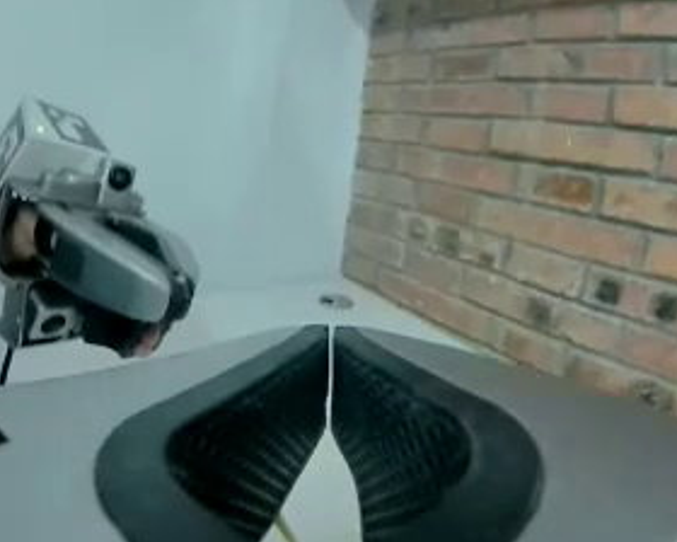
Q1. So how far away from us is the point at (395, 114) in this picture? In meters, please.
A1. Somewhere near 0.618m.

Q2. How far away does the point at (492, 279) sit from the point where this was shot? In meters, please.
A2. Somewhere near 0.536m.

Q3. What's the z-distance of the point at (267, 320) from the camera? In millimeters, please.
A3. 609mm.

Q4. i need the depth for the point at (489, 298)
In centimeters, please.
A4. It's about 54.6cm away.

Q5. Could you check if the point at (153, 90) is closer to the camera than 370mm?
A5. no

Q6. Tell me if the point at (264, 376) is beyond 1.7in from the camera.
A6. yes

